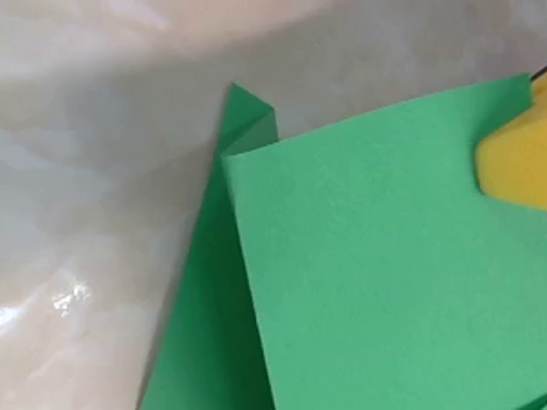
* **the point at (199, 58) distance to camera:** 7.9 in
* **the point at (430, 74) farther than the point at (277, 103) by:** 1.6 in
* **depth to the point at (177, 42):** 7.8 in
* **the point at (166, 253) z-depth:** 7.3 in
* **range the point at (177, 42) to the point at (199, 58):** 0.3 in
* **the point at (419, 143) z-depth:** 6.5 in
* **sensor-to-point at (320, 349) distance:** 6.2 in
